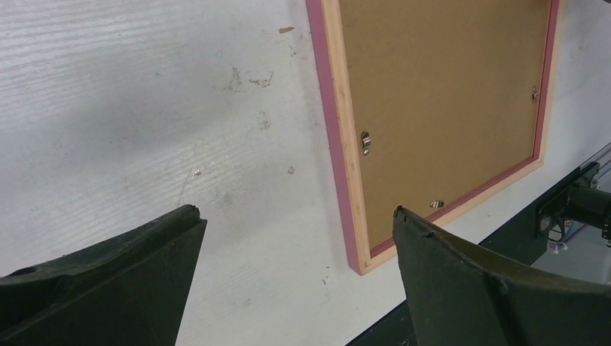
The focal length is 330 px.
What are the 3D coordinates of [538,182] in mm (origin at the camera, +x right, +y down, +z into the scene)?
(369, 16, 510)

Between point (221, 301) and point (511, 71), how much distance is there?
40.4 centimetres

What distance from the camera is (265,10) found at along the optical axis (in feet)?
0.753

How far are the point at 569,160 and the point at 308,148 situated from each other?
52.0cm

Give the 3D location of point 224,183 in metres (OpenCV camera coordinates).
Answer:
(-0.062, 0.008, 0.250)

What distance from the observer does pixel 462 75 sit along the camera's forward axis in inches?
13.35

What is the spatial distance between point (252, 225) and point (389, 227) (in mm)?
148

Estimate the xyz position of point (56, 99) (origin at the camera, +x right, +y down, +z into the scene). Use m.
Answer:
(-0.142, -0.042, 0.186)

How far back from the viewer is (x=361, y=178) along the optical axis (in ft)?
0.970

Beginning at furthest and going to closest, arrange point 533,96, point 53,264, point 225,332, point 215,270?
point 533,96
point 225,332
point 215,270
point 53,264

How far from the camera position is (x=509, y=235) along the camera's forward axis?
1.674 feet

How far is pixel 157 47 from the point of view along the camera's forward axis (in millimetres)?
203

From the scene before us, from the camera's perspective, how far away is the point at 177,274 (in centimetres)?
11.9

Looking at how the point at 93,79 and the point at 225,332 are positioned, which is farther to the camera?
the point at 225,332

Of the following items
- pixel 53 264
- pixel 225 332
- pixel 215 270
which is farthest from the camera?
pixel 225 332

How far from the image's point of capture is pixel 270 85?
0.247m

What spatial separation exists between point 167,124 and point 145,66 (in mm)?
38

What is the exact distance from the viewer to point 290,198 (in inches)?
11.19

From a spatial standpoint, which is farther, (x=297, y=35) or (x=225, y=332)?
(x=225, y=332)

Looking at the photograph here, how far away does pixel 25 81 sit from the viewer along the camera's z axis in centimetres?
17.7

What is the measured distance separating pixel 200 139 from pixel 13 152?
0.339 ft

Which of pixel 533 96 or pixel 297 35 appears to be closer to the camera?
pixel 297 35

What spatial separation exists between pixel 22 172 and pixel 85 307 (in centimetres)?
16.6
